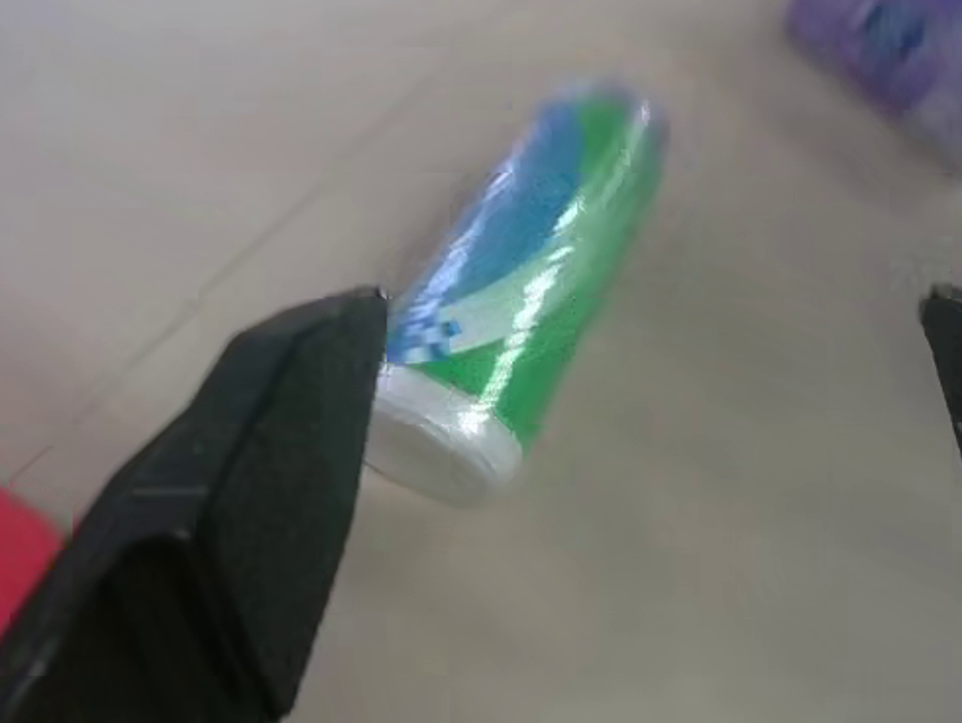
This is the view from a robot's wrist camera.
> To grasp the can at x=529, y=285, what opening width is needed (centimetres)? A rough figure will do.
roughly 5 cm
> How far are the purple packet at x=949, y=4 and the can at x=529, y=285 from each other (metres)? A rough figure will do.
roughly 0.19 m
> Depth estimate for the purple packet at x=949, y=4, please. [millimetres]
roughly 274 mm
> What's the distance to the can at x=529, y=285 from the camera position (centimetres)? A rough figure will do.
roughly 21 cm
